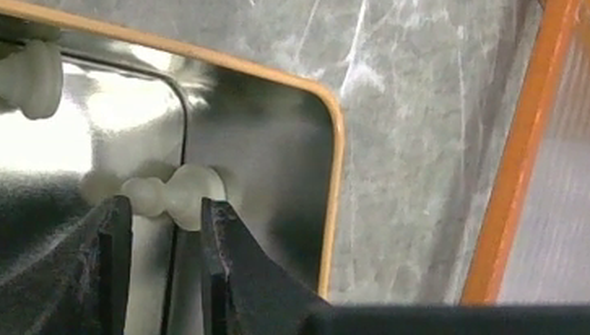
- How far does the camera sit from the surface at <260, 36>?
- approximately 19.7cm
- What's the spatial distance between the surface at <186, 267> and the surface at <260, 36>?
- approximately 6.8cm
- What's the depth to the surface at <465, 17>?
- approximately 28.3cm
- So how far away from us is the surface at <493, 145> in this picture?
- approximately 31.3cm
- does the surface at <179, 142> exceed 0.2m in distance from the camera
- no
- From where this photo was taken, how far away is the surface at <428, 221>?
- approximately 27.8cm
